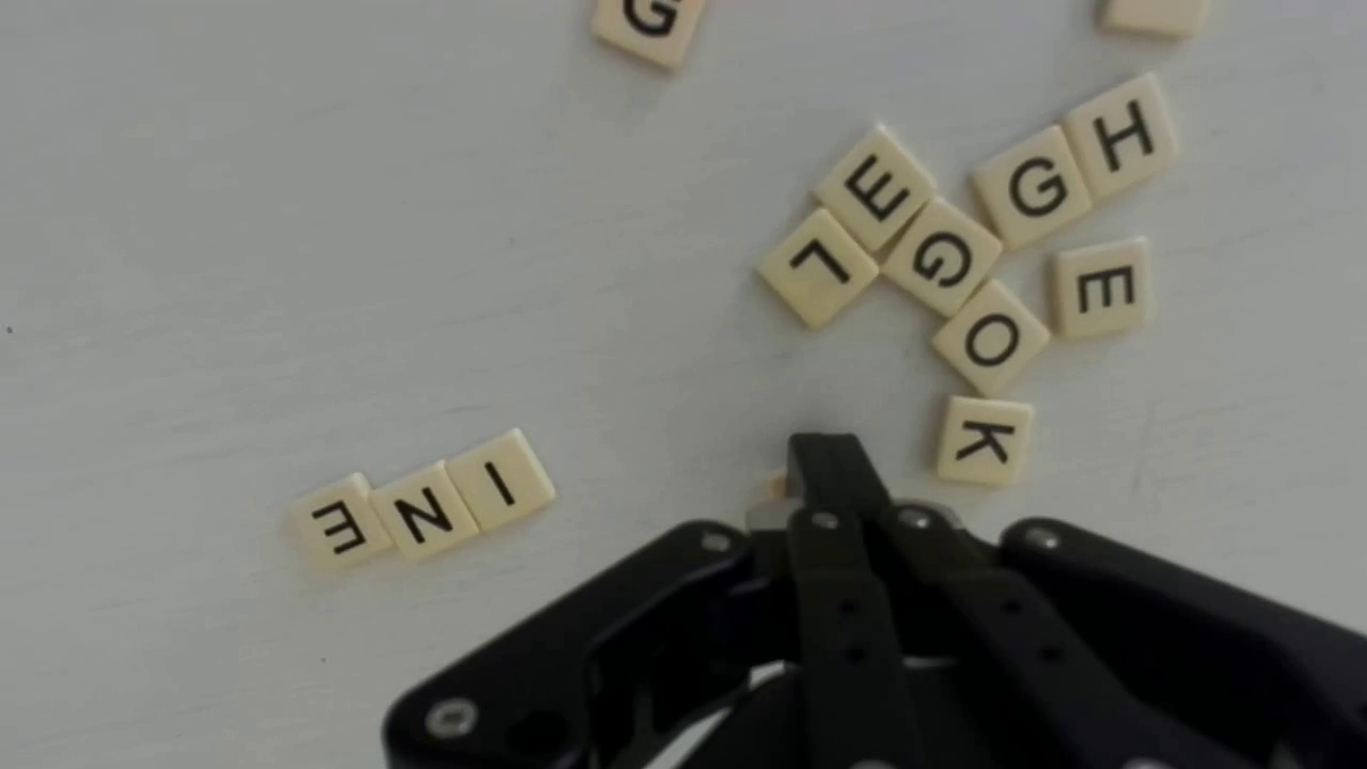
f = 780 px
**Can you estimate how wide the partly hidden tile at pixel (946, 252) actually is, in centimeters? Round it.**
2 centimeters

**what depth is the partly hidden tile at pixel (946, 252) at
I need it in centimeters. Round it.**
16 centimeters

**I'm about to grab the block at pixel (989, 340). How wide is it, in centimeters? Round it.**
2 centimeters

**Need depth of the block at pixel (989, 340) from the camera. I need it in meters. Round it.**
0.16 meters

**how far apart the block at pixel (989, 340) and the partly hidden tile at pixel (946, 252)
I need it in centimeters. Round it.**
2 centimeters

